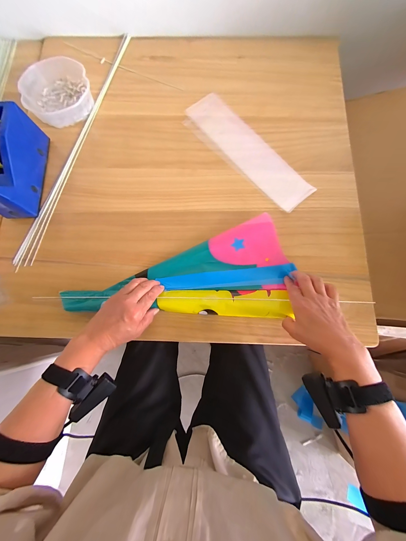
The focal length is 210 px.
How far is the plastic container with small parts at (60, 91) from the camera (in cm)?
48.4
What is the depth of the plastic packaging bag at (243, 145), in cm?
47.7
